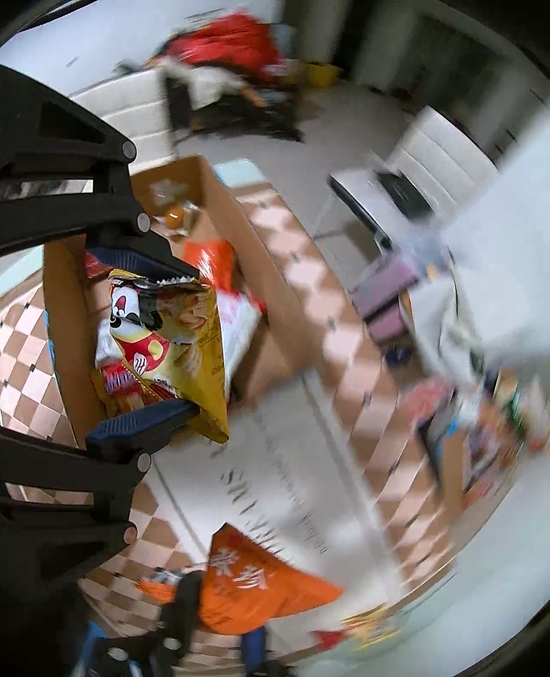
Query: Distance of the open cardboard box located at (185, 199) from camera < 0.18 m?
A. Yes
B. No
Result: B
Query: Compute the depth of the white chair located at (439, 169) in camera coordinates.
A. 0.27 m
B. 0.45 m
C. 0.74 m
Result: C
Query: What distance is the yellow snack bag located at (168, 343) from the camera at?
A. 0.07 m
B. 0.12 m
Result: B
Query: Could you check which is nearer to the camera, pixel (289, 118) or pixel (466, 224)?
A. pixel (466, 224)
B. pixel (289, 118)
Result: A
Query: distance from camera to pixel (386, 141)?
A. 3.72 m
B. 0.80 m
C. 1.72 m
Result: C
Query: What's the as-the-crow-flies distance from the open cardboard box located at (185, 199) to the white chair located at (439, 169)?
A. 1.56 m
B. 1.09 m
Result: B
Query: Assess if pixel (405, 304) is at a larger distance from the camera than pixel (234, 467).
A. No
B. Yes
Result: B
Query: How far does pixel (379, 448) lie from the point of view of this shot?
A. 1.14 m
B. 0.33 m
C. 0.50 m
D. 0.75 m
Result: B
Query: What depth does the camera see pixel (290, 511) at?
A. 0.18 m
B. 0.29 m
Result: B
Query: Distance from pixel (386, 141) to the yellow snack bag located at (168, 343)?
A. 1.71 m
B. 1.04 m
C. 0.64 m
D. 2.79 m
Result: D
